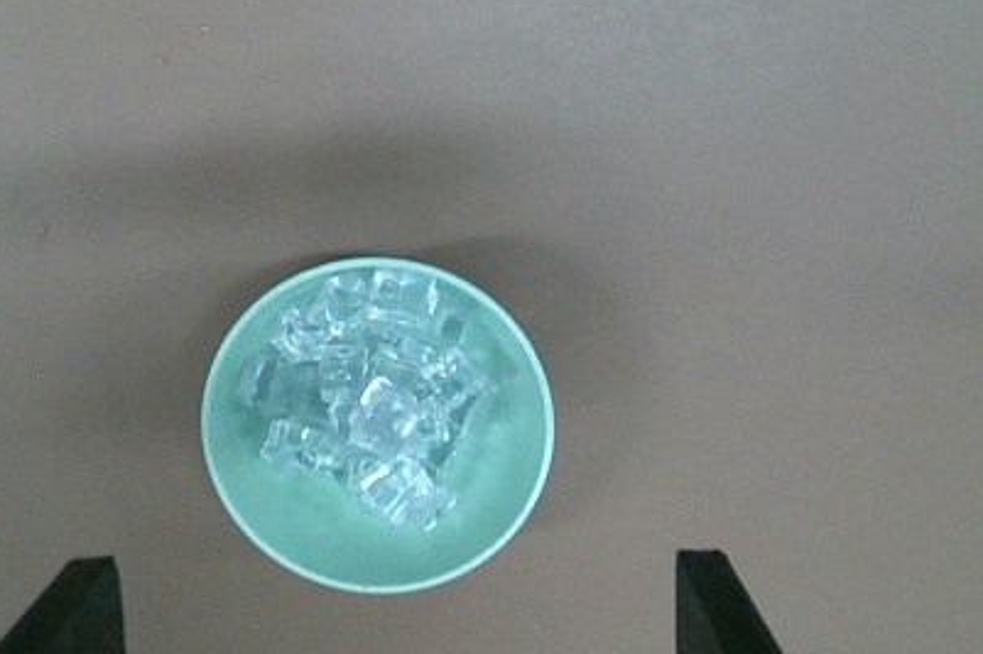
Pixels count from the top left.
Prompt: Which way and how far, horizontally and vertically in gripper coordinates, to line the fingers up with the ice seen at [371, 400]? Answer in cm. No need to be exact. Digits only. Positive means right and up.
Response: (-2, -4)

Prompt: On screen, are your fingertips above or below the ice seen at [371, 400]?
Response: below

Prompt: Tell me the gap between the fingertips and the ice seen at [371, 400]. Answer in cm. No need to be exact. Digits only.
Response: 22

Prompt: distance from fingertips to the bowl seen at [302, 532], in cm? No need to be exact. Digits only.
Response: 24

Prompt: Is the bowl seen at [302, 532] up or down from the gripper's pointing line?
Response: down

